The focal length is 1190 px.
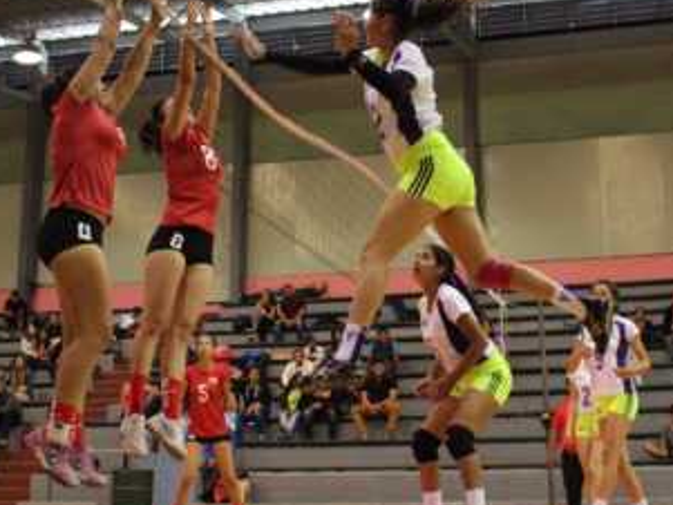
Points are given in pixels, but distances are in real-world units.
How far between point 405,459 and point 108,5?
9.56 meters

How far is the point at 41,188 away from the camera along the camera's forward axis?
24.3 meters

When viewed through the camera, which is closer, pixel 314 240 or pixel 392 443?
pixel 392 443

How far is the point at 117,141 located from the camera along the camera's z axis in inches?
224

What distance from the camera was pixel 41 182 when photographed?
79.7 ft

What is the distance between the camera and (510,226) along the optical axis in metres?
21.5

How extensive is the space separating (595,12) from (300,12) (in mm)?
5422

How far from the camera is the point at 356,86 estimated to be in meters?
22.5

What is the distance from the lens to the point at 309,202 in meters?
22.5

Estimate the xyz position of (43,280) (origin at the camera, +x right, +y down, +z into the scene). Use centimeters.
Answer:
(-590, 55, 2424)

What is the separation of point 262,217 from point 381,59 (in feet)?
56.7

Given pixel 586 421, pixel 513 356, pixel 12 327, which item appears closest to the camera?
pixel 586 421

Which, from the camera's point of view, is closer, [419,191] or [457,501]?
[419,191]

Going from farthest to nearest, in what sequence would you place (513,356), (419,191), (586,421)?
(513,356) > (586,421) > (419,191)

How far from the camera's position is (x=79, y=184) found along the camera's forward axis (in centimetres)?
549

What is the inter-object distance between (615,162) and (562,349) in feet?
18.2

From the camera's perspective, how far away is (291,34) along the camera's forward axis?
73.6ft

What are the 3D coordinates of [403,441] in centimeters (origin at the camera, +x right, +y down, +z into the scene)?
(83, 231, 1475)

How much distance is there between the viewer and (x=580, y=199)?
21326 mm

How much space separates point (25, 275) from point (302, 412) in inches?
409

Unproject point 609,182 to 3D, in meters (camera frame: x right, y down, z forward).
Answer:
(4.88, -1.26, 21.22)

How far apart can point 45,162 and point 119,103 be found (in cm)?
1933

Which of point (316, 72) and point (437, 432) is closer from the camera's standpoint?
point (316, 72)
